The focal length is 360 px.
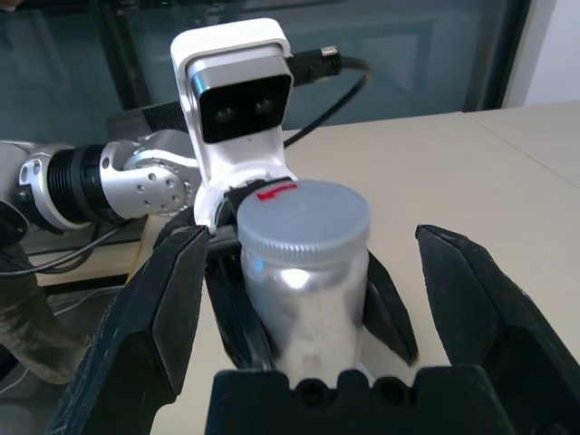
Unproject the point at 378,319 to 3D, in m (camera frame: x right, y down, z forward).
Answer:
(0.042, 0.045, 0.158)

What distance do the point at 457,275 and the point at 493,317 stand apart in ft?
0.06

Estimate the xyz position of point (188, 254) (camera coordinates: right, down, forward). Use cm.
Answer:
(-2.8, 1.1, 10.7)

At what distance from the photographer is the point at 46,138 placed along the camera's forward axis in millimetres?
1252

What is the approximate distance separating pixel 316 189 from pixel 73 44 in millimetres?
1246

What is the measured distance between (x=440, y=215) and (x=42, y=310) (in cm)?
98.7

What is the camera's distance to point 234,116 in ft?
0.57

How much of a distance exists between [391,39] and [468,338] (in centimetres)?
134.0

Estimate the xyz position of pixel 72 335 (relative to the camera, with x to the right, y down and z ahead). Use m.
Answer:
(-0.631, 0.353, 1.065)

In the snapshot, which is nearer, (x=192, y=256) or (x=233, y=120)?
(x=192, y=256)

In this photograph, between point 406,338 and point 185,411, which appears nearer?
point 406,338

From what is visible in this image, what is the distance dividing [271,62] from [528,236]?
0.41 metres

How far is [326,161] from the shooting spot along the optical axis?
61.8 cm

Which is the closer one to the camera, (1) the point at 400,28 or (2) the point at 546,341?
(2) the point at 546,341

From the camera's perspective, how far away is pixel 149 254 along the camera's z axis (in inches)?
16.86

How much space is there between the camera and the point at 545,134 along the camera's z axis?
25.68 inches

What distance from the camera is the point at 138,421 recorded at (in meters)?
0.08

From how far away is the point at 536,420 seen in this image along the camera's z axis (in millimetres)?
69

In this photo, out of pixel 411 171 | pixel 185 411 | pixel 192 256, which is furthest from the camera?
pixel 411 171

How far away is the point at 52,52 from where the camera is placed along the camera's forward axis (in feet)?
3.58

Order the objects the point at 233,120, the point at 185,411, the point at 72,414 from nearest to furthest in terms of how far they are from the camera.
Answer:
the point at 72,414 < the point at 233,120 < the point at 185,411

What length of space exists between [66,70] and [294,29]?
74.1 cm

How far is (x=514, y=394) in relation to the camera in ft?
0.25
